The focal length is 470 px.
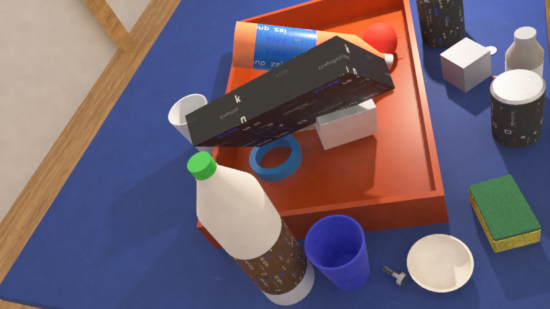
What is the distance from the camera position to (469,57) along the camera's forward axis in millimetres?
831

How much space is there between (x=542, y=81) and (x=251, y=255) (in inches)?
19.31

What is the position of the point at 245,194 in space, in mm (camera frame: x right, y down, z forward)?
(-35, 48, 557)

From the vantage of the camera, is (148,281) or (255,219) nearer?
(255,219)

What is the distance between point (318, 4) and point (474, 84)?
42.6 cm

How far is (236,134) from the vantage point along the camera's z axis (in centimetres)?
76.9

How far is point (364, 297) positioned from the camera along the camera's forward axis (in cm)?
68.6

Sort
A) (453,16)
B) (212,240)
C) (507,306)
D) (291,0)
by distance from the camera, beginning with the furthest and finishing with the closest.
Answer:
(291,0) → (453,16) → (212,240) → (507,306)

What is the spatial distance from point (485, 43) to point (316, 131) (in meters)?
0.378

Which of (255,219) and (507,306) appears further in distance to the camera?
(507,306)

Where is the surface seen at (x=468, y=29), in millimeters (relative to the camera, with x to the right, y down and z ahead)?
(401, -260, 966)

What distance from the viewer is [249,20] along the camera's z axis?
1155mm

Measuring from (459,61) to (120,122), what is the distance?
829 millimetres

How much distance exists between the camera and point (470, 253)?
64.7 cm

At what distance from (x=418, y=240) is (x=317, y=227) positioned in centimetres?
15.1

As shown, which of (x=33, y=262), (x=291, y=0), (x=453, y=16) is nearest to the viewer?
(x=453, y=16)

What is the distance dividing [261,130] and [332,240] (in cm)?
22.0

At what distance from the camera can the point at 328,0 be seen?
43.07 inches

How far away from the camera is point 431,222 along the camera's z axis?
2.351 ft

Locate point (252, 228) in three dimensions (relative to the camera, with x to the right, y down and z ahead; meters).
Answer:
(-0.028, 0.092, 0.572)

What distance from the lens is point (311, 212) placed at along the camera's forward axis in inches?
28.47

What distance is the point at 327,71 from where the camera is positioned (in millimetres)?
632

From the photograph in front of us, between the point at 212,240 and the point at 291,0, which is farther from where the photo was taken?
the point at 291,0
